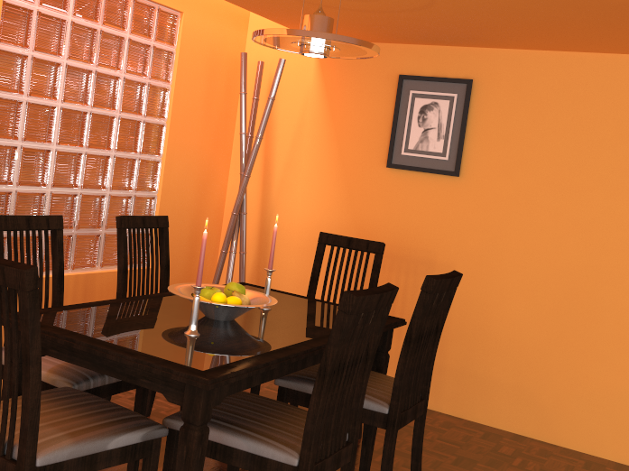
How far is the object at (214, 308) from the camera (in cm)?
244.1
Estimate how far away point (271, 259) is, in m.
2.66
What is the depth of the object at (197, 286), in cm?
216.8
